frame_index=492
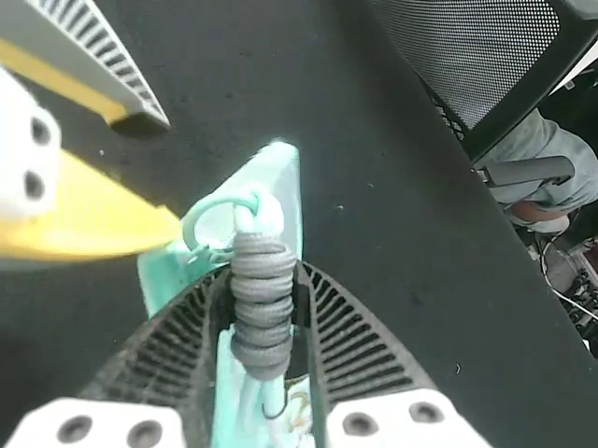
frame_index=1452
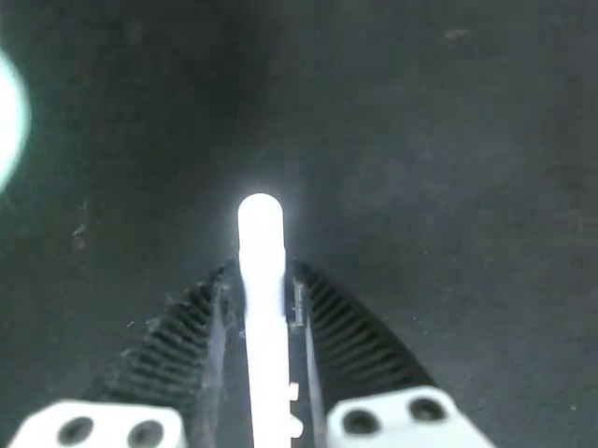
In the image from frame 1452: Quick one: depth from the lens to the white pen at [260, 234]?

12.2cm.

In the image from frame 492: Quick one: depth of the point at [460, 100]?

61.0cm.

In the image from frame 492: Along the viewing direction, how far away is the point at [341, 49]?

48.0cm.

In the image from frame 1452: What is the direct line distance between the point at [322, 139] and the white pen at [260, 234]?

3.4cm.

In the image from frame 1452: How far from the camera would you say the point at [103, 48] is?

11.8cm.

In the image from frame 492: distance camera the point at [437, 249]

42.0cm.

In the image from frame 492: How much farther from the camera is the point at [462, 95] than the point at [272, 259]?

49.4cm.

